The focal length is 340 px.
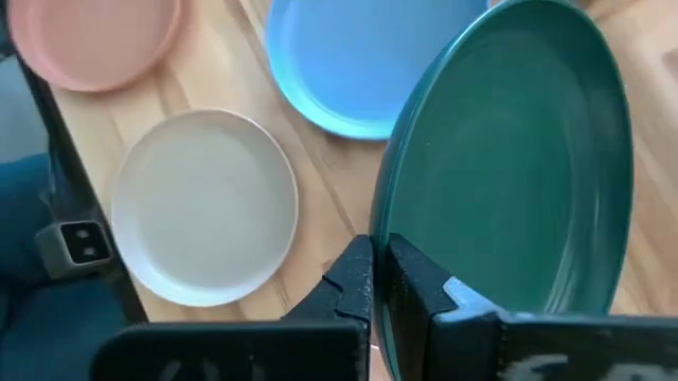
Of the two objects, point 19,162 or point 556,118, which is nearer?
point 556,118

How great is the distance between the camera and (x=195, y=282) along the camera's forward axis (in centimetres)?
33.6

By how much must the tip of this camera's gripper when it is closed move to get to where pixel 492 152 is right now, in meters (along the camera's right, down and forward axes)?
(0.053, -0.036, 0.040)

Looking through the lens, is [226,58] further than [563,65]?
Yes

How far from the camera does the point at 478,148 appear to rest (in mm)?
144

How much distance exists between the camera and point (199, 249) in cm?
33.9

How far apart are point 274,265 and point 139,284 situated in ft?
0.480

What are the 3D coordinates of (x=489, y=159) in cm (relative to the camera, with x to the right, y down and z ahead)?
(6.3, -1.4, 14.9)

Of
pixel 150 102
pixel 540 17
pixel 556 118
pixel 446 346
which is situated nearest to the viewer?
pixel 446 346

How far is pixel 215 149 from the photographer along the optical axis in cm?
34.2

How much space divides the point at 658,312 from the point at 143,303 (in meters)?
0.473

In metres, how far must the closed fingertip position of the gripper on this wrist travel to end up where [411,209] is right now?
0.027

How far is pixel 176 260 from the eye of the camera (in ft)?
1.116

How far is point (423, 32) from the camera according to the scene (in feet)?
1.055

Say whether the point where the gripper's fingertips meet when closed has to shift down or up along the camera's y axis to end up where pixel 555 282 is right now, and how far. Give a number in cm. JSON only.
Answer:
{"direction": "down", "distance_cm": 2.9}

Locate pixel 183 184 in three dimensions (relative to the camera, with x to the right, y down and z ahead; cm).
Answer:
(-16.2, -0.7, 34.4)

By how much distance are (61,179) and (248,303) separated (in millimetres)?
237

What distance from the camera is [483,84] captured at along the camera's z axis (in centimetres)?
13.8

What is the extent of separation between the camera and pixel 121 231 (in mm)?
335

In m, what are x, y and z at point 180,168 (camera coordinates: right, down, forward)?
(-0.166, -0.023, 0.345)

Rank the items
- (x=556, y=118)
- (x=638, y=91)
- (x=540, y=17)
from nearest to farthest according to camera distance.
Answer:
(x=540, y=17) → (x=556, y=118) → (x=638, y=91)

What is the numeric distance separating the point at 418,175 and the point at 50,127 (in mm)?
427

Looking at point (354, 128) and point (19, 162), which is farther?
point (19, 162)

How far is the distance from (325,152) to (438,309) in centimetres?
27.9

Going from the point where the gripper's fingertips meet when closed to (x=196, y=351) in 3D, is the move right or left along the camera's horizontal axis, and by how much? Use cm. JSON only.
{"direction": "left", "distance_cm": 2.6}

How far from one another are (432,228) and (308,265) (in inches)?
8.33

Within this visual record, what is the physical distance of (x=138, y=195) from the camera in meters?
0.347
